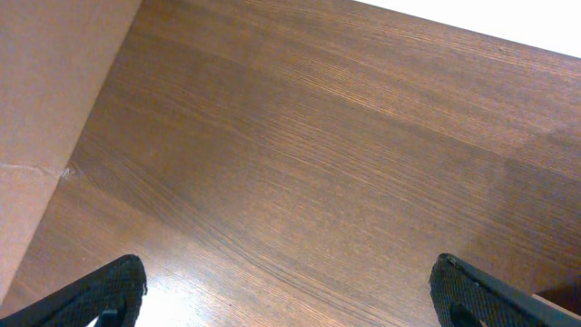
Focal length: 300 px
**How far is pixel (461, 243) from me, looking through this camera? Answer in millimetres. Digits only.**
366

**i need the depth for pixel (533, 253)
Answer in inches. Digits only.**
13.7

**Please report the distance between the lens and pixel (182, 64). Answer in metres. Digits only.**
0.486

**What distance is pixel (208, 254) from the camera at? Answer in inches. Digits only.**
17.0

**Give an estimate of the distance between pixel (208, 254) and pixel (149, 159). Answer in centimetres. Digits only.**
18.2

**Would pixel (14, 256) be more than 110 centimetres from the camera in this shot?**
No.

